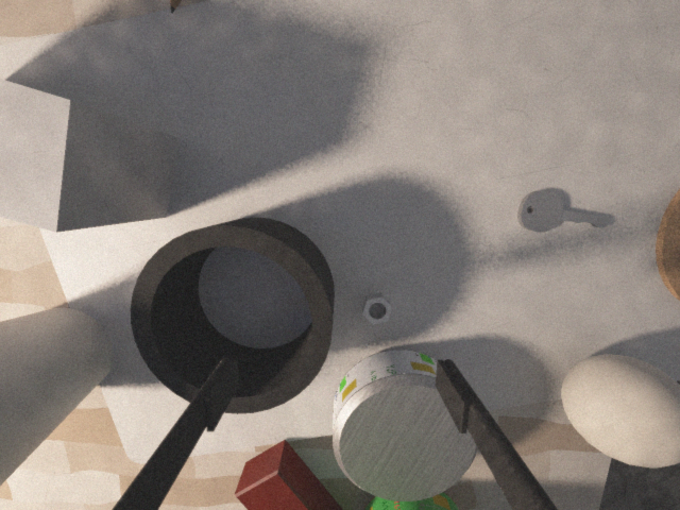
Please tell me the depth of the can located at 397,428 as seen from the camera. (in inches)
About 6.6 in
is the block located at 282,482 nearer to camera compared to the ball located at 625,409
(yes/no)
No
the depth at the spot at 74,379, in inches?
About 6.4 in
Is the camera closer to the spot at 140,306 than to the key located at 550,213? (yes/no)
Yes
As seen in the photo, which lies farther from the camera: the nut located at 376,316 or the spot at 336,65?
The nut located at 376,316
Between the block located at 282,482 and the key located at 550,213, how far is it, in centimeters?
About 22.9 cm
